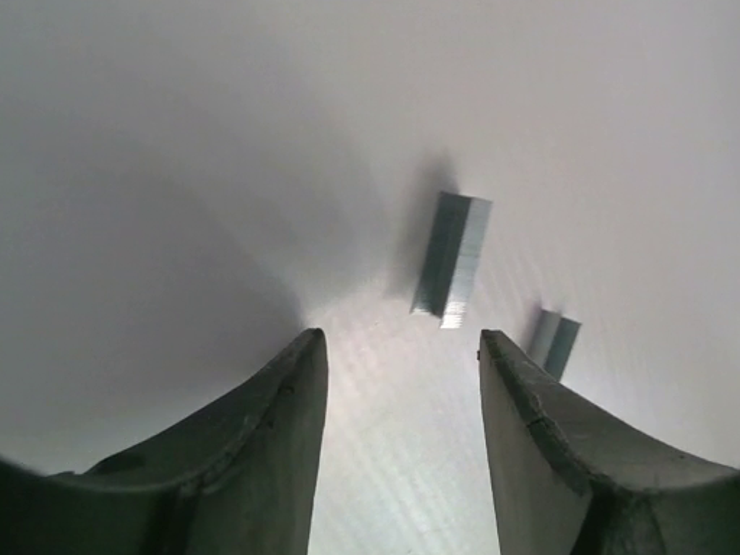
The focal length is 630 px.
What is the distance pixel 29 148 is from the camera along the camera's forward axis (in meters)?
0.110

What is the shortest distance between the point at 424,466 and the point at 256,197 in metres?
0.099

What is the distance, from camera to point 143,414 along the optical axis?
13.3 centimetres

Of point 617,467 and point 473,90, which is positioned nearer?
point 617,467

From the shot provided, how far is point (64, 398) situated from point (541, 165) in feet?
0.458

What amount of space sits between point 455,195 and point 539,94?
0.139 feet

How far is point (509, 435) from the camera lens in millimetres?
103

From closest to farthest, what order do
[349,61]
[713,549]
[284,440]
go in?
1. [713,549]
2. [284,440]
3. [349,61]

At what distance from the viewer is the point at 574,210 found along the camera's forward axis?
0.659ft

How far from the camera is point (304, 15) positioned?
0.132 metres

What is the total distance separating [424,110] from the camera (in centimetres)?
15.6

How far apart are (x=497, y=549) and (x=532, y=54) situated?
0.553ft

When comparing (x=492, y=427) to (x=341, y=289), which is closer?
(x=492, y=427)

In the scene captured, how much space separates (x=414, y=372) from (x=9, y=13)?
0.123 meters

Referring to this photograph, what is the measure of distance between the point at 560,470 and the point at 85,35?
0.340ft

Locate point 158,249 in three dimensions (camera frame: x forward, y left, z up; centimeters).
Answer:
(12.7, 4.2, 0.6)

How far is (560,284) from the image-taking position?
0.206 m

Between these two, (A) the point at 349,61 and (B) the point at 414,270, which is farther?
(B) the point at 414,270

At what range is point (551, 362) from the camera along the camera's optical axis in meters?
0.208

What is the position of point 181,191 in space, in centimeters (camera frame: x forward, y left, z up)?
(12.7, 3.7, 1.7)

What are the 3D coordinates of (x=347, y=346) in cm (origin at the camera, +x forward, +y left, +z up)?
(16.0, 0.5, -1.7)

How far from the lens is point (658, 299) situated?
248 mm

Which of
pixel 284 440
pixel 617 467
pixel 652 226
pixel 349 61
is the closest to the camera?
pixel 617 467
